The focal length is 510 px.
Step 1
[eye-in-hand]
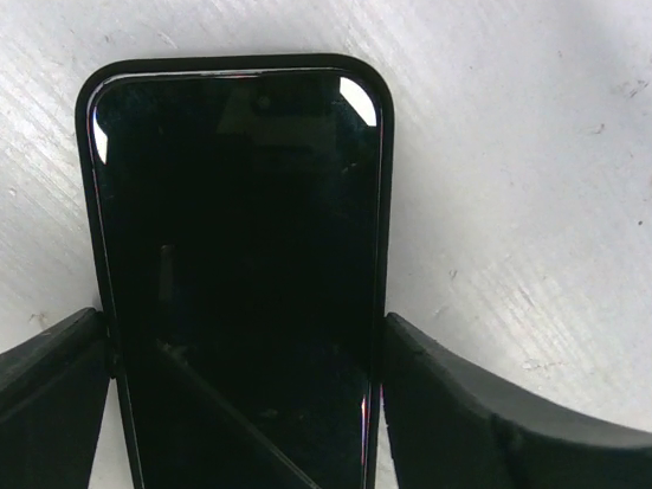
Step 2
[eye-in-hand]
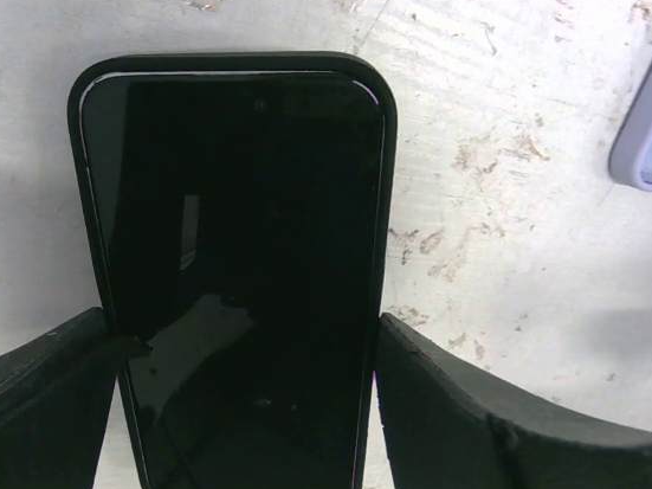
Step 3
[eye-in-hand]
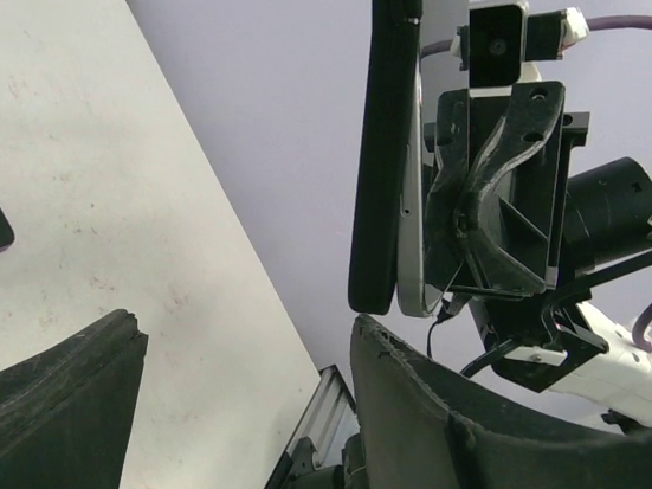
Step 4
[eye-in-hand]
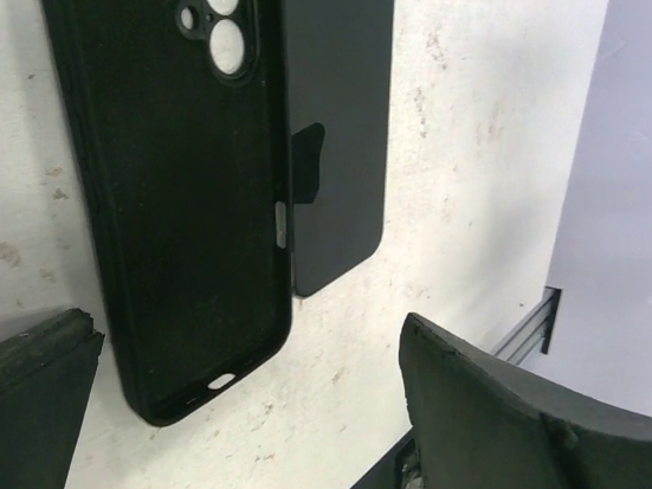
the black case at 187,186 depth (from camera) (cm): 15.9
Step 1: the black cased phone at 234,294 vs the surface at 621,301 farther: surface at 621,301
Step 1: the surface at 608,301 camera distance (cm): 16.2
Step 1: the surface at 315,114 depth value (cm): 12.3
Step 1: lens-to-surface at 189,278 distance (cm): 13.2
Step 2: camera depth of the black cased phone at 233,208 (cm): 12.9
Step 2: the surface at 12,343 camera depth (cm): 13.9
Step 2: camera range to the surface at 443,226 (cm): 19.1
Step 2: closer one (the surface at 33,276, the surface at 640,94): surface at 33,276
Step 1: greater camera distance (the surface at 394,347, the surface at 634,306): surface at 634,306
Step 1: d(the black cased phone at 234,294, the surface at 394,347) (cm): 4.3
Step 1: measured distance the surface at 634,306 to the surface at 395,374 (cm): 8.5
